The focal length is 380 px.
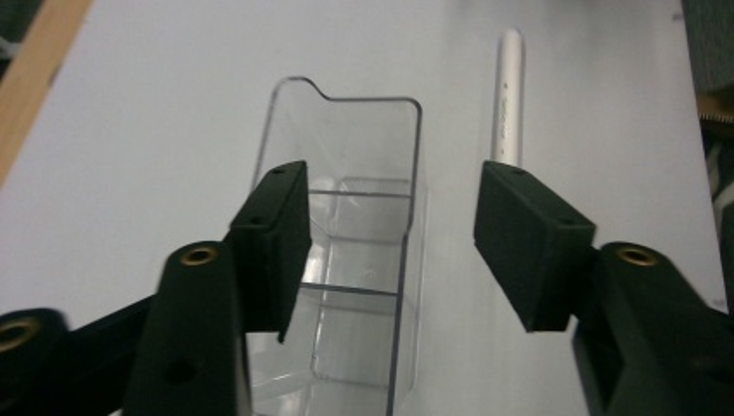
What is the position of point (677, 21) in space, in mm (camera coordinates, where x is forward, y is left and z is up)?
(240, -199, 120)

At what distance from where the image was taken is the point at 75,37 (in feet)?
1.152

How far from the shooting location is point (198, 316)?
0.060 meters

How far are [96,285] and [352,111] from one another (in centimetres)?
23.0

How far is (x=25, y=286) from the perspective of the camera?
0.902 ft

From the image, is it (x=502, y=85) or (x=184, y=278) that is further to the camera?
(x=502, y=85)

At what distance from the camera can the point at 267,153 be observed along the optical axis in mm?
158

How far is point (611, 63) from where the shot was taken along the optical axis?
24.0 centimetres

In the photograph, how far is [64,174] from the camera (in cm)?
30.2

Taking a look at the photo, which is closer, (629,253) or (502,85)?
(629,253)

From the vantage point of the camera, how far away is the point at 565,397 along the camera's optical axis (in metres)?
0.191

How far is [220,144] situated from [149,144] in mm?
63

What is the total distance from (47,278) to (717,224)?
434mm

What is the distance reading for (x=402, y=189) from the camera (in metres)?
0.243

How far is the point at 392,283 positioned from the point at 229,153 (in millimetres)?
154

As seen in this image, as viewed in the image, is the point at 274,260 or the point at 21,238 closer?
the point at 274,260

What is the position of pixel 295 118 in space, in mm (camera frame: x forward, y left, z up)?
(173, 33, 41)

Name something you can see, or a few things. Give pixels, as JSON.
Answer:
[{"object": "upright clear holder", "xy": [347, 260]}]
